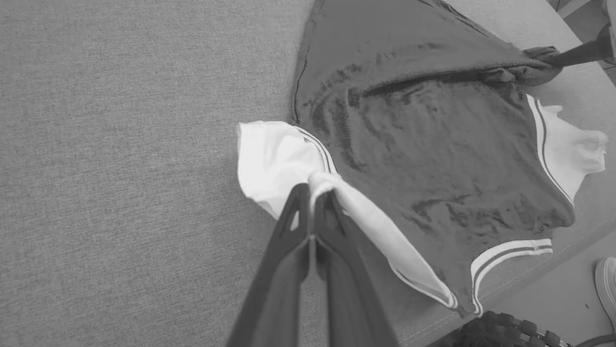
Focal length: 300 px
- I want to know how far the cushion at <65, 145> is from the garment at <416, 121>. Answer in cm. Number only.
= 29.2
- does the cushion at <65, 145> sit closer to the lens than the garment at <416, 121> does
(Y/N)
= Y
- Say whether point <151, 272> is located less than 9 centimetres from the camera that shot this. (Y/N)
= N
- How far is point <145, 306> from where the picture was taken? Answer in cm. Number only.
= 18.1
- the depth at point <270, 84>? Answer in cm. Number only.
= 26.0
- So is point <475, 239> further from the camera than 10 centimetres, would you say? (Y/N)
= Y
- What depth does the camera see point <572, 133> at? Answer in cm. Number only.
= 33.8
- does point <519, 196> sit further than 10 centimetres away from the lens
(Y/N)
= Y
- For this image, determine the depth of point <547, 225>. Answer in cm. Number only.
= 30.7
